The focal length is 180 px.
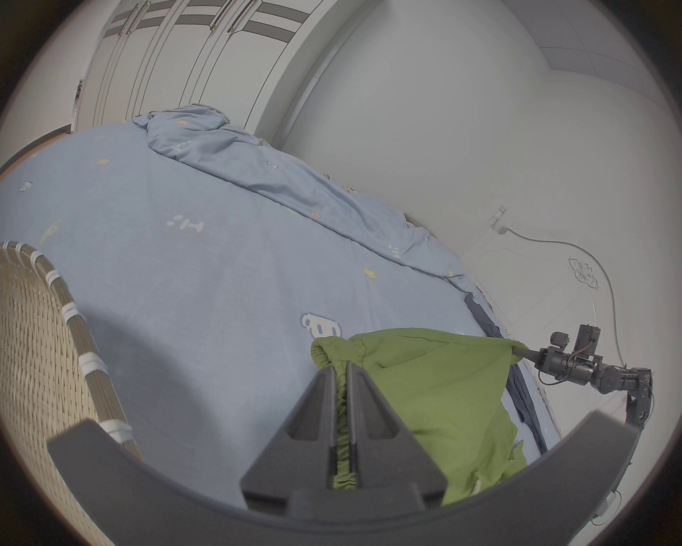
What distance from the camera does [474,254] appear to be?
1.153 metres

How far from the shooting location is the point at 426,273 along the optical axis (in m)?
0.599

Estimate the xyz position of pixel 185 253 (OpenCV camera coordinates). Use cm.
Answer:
(-17.8, -2.3, 17.1)

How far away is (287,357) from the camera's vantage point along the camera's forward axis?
16.3cm

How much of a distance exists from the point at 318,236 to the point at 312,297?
0.558 feet

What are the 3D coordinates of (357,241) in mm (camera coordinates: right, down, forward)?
(42, -79, 456)

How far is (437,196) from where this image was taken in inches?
58.96

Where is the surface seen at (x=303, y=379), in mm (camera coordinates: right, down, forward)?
(-35, 98, 154)

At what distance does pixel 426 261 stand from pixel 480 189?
1.292 m

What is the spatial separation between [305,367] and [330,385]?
10.2cm

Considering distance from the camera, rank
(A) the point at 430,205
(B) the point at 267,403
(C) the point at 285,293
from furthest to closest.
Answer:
1. (A) the point at 430,205
2. (C) the point at 285,293
3. (B) the point at 267,403

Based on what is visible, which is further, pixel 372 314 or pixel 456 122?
pixel 456 122

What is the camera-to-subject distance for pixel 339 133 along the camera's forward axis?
111.8 cm

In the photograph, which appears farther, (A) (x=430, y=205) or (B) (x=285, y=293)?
(A) (x=430, y=205)

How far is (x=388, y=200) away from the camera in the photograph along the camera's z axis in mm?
1475

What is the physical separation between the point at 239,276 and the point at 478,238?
1.508 metres

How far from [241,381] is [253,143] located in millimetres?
642

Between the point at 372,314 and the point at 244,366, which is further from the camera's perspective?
the point at 372,314

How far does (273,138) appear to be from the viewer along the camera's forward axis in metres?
1.057

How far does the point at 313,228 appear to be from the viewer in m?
0.385

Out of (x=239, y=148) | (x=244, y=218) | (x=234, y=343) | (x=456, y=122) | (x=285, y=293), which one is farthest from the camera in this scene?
(x=456, y=122)

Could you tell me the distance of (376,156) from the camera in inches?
49.07
